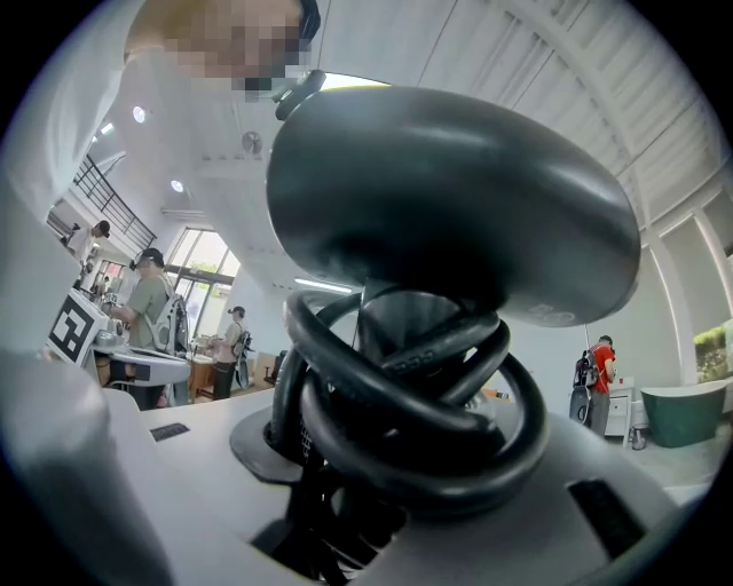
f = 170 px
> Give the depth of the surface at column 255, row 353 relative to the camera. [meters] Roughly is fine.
4.17m
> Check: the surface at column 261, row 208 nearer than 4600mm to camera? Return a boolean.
true
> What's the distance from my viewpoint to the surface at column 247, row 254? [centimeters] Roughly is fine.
301cm
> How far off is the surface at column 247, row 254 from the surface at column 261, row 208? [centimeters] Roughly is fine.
141cm
